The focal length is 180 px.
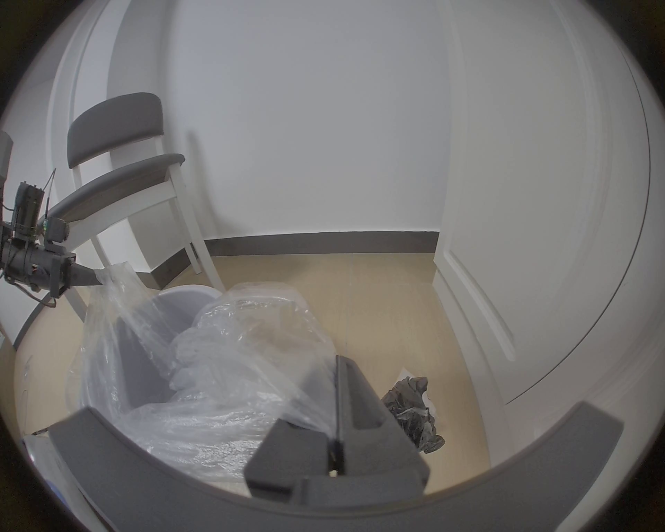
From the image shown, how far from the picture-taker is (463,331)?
1.053ft

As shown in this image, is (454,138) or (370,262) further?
(370,262)

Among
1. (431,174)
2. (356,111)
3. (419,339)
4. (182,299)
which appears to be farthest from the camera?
(431,174)

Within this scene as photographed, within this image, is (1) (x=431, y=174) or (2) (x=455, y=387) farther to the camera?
(1) (x=431, y=174)

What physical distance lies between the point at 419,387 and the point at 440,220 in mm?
638

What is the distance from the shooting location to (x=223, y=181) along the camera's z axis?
611 mm

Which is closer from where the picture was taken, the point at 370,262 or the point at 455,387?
the point at 455,387

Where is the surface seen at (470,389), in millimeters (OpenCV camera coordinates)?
(270, 240, 252)

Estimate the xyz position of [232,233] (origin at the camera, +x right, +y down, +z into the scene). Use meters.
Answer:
(-0.456, -0.148, 0.742)

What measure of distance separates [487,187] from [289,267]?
0.630 meters

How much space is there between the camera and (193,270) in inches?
28.22

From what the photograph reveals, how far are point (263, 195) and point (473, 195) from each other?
658 mm

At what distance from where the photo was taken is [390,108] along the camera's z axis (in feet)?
1.402

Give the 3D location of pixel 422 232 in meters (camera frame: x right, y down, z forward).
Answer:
(0.346, -0.131, 0.641)

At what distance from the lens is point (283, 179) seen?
0.597 m

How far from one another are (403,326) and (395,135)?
1.861 ft

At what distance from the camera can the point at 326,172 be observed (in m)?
0.572

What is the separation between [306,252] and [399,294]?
41.5cm

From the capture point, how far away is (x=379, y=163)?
1.757 feet

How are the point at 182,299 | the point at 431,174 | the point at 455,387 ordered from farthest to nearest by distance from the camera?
the point at 431,174
the point at 455,387
the point at 182,299

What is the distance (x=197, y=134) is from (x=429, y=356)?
3.441 feet

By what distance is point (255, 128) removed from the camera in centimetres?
49.7

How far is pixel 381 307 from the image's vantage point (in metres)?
0.471
